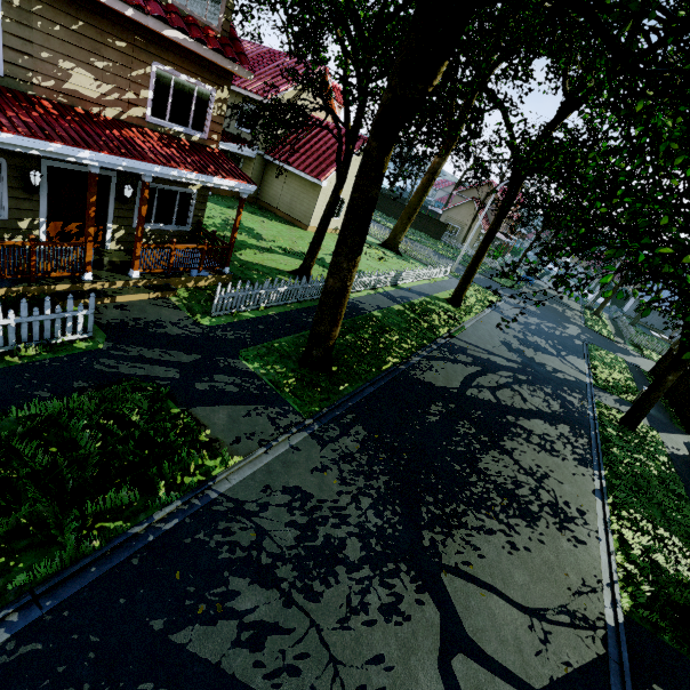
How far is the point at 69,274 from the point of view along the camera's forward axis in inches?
339

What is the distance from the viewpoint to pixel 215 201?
72.6ft

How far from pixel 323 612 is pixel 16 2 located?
12170 mm

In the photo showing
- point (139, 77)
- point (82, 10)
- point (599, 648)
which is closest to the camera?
point (599, 648)

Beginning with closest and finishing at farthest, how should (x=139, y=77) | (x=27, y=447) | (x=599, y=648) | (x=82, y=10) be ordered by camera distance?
1. (x=27, y=447)
2. (x=599, y=648)
3. (x=82, y=10)
4. (x=139, y=77)

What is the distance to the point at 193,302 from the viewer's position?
10.9 metres

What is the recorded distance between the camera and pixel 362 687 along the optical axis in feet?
15.3

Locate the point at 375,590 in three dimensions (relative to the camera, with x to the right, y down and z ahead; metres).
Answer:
(0.47, 3.86, 5.80)

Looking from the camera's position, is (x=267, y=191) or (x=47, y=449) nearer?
(x=47, y=449)

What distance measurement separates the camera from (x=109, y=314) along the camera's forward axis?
8824 millimetres

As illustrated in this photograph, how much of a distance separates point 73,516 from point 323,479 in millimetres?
4064

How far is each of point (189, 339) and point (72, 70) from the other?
6.53 meters

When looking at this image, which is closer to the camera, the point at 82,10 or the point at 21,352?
the point at 21,352

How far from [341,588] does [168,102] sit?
1235 cm

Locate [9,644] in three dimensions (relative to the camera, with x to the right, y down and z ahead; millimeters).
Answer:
(-3544, 3161, 3809)

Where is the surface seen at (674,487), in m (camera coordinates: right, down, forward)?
(11.22, 4.84, 12.73)

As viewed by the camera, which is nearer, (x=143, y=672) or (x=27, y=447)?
(x=143, y=672)

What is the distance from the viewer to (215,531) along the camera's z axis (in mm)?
5614

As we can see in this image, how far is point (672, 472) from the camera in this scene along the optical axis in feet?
45.4

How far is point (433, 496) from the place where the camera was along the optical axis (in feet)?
26.5

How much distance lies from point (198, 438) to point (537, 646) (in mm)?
6782

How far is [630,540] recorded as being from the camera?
31.0ft

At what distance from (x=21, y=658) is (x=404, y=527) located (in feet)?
18.4
